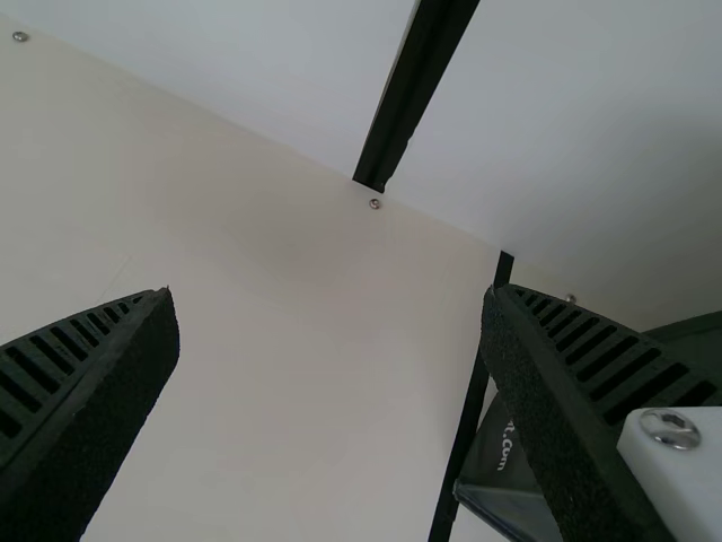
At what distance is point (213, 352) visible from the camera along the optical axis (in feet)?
1.295

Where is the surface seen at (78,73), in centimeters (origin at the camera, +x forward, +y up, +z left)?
(48.7, 21.8, 31.5)

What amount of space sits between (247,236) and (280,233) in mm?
34

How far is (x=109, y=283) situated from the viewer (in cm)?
39.8

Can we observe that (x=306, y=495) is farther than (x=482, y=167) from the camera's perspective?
No

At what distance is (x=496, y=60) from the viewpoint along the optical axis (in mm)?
348

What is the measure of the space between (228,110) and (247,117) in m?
0.023

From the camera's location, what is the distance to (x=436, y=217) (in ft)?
1.709

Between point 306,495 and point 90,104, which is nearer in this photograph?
point 306,495

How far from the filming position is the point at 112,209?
16.88 inches

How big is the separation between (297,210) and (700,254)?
408 mm

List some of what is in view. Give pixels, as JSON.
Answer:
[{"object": "gray bag", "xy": [498, 457]}]

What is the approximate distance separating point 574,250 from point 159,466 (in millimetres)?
454

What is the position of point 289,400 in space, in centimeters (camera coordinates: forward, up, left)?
(39.3, -11.5, 6.4)

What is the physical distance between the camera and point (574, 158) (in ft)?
1.290

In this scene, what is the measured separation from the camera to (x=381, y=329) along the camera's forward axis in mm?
445

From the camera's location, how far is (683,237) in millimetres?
422
